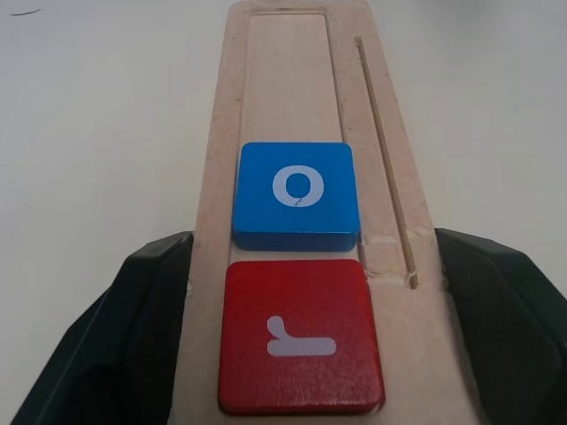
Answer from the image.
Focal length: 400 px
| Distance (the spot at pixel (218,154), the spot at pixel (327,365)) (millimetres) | 68 |
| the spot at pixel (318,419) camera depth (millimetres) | 72 |
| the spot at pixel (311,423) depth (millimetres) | 72 |
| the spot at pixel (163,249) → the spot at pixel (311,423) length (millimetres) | 48 |
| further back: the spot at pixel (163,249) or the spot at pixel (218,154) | spot at pixel (218,154) |
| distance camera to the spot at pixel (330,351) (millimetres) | 76 |
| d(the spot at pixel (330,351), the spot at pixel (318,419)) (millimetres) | 12 |
